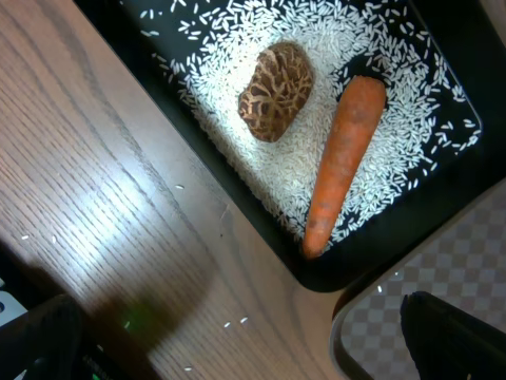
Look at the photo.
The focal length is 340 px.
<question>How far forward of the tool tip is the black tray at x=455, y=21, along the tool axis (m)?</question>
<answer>0.174 m</answer>
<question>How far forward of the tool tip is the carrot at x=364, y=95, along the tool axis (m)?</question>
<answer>0.154 m</answer>
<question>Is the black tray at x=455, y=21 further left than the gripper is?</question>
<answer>no</answer>
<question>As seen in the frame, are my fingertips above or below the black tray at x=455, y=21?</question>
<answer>below</answer>
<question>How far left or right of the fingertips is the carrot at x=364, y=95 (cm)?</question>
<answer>right: 7.9 cm</answer>
